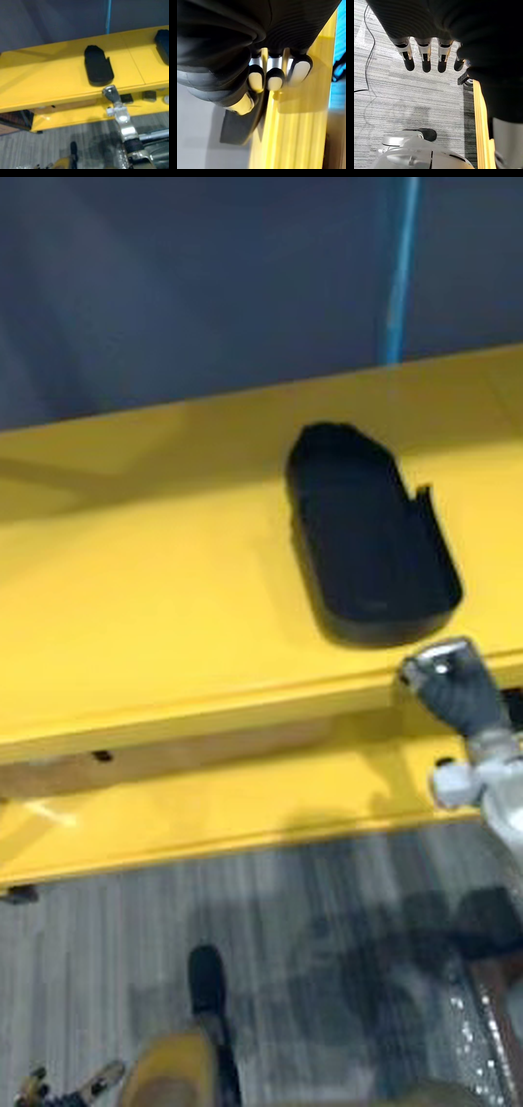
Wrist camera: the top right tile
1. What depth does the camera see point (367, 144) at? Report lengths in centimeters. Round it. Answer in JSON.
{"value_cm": 46}
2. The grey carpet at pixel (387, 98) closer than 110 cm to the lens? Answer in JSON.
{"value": true}
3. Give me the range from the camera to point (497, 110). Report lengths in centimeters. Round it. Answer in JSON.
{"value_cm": 6}
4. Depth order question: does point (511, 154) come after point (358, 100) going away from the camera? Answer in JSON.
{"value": false}
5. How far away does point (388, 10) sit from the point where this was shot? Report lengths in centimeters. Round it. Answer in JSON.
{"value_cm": 6}
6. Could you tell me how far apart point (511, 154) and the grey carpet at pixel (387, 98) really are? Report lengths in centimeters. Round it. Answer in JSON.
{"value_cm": 58}
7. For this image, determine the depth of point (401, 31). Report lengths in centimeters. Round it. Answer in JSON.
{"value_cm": 8}
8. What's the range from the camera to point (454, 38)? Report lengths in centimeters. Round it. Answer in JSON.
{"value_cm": 6}
